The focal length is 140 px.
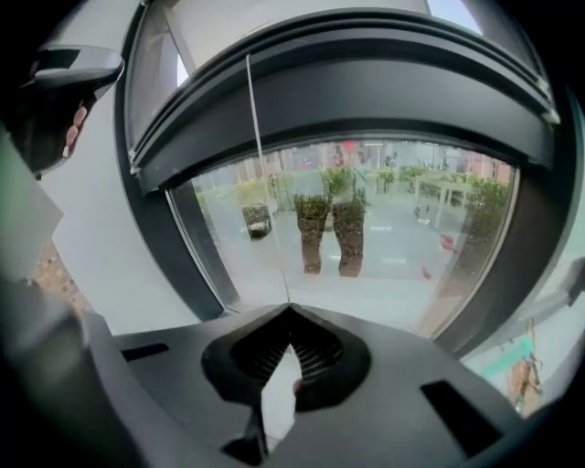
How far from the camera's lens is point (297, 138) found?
16.5cm

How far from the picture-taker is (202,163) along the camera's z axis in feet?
0.589

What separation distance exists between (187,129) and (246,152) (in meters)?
0.095

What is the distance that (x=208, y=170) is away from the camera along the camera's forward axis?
244mm

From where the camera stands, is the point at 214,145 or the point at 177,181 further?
the point at 177,181

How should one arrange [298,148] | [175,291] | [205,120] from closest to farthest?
[205,120], [298,148], [175,291]

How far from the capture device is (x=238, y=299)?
0.519 meters

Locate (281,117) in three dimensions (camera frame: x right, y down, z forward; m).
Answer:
(-0.011, -0.114, 0.109)

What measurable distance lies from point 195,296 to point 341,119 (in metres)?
0.618

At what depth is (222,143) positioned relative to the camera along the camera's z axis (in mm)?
139

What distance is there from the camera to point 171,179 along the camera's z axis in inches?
8.76

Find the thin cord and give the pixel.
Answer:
(258, 139)

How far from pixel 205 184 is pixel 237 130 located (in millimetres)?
246

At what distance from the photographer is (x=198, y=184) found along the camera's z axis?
31.2cm

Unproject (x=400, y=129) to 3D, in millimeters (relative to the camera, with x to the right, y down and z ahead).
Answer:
(125, -123, 111)

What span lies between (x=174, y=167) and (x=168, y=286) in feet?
1.346

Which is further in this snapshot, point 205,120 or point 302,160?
point 302,160

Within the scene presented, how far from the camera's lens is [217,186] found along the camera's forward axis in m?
0.305
